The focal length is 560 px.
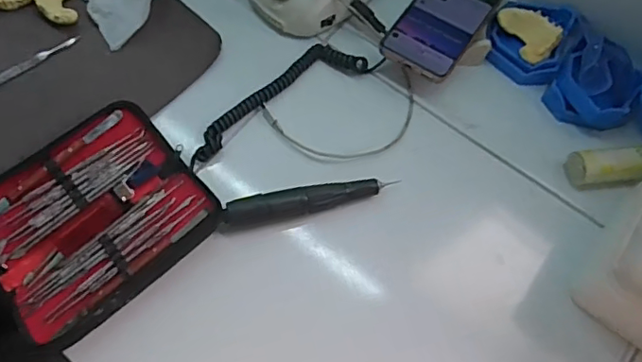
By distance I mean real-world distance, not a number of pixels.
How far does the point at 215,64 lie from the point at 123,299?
0.865 feet

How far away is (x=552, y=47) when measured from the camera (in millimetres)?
596

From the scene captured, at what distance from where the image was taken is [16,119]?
52.9 cm

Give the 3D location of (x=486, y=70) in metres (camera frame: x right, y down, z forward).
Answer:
(0.177, -0.122, 0.634)

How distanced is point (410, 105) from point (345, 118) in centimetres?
6.9

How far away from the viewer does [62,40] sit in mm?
576

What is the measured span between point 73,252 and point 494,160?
41.1 cm

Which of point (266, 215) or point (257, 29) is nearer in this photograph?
point (266, 215)

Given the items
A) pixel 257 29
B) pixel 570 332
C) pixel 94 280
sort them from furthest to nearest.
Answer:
pixel 257 29, pixel 570 332, pixel 94 280

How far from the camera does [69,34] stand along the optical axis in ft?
1.901

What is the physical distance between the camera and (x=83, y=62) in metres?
0.564

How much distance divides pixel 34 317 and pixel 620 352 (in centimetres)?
49.8

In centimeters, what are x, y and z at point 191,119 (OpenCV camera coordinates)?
(-13.3, -6.2, 55.7)

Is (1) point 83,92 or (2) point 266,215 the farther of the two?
(1) point 83,92

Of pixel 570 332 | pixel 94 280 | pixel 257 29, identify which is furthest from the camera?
pixel 257 29

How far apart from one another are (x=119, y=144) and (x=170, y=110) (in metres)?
0.065

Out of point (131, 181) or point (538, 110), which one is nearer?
point (131, 181)

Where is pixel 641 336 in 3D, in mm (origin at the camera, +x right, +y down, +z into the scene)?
(259, 126, 494)

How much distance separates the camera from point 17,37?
0.568 meters

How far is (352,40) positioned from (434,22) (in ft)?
0.293

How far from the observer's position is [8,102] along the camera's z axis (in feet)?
1.758

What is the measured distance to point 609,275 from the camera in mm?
471

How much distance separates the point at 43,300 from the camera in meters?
0.463
